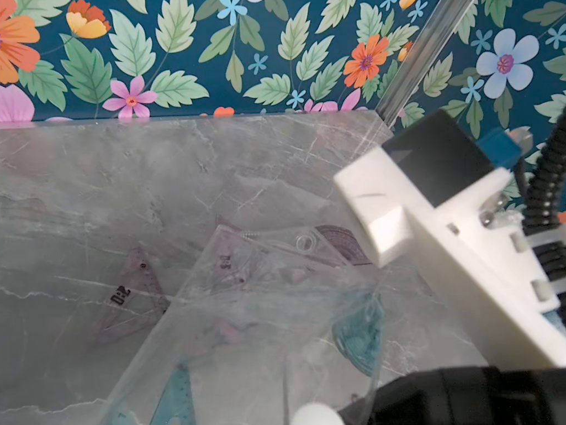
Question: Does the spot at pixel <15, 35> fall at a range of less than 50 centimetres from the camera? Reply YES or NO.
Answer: YES.

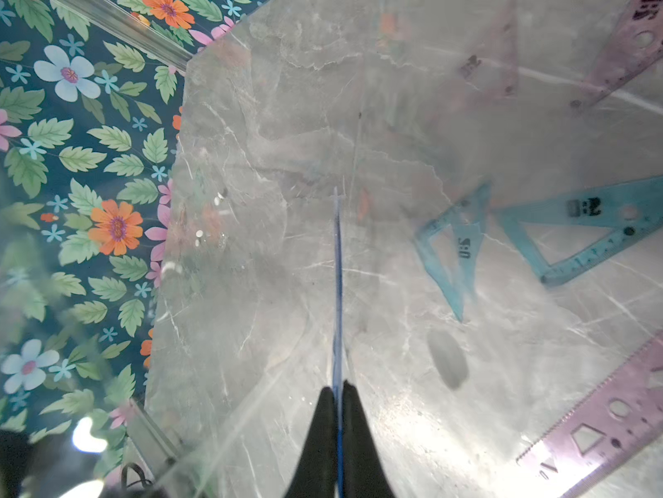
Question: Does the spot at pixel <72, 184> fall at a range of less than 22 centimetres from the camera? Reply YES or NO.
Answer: NO.

